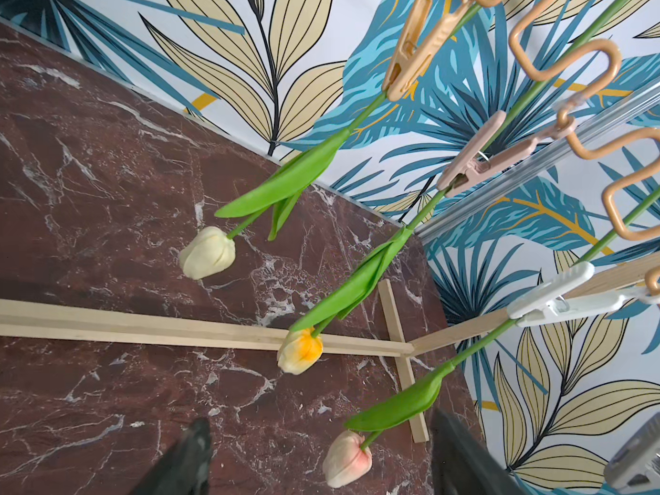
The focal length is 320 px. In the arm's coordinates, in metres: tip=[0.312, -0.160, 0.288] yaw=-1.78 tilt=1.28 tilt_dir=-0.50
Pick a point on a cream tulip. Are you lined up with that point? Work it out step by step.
Cream tulip: at (208, 259)
Where the gripper would land if it went straight down: (77, 492)
Gap right in the picture ≈ 0.002 m
Gap up in the picture ≈ 0.134 m
Picture right, in the arm's axes = (cos(yaw), sin(yaw)) = (cos(-1.78), sin(-1.78)) = (-0.208, -0.978)
Picture up, in the arm's axes = (-sin(yaw), cos(yaw)) = (0.978, -0.208)
Move = gap right × picture right + gap up × picture up = 0.002 × (-0.208, -0.978) + 0.134 × (0.978, -0.208) = (0.131, -0.030) m
New position = tip + move = (0.312, -0.160) + (0.131, -0.030) = (0.443, -0.190) m
Length of the move = √(0.131² + (-0.030)²) = 0.134 m
Lined up (within 0.02 m)? 0.134 ≥ 0.02, so no
